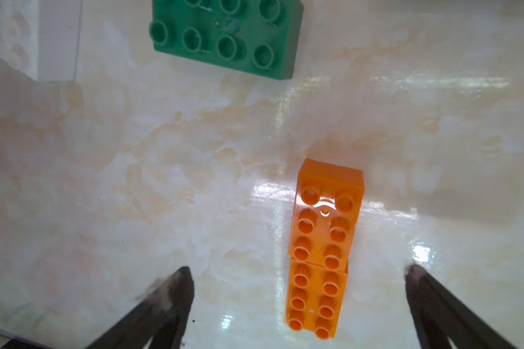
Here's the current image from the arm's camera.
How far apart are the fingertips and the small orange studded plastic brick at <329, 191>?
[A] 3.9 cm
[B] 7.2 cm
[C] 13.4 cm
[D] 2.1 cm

A

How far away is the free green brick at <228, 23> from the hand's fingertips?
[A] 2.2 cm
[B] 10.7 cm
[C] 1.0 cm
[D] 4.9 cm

B

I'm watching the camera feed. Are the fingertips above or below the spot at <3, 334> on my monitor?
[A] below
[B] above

B

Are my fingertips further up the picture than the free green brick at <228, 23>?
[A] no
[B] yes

A

